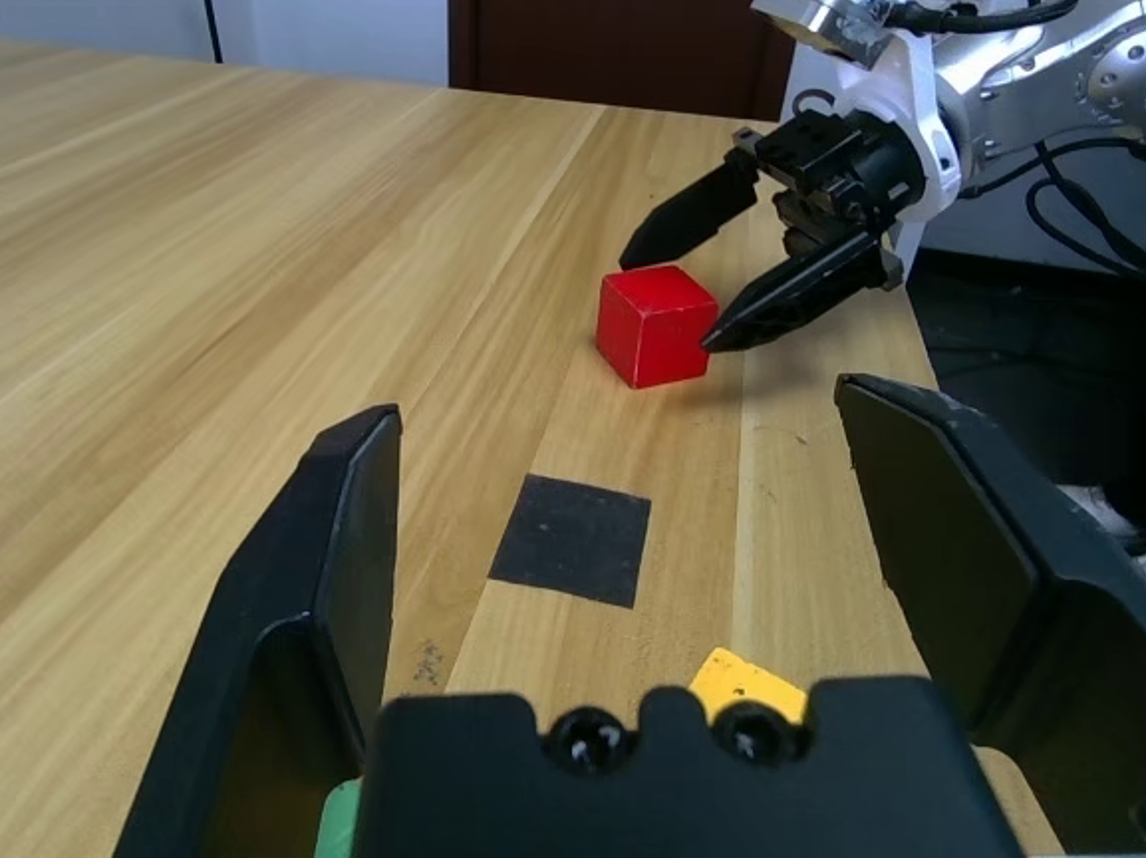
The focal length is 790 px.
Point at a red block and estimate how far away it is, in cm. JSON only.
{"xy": [654, 312], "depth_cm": 34.2}
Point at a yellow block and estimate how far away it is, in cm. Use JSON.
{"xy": [729, 680], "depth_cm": 18.9}
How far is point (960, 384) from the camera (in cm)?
165.9
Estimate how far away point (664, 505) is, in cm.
29.9
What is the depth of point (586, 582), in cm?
26.4
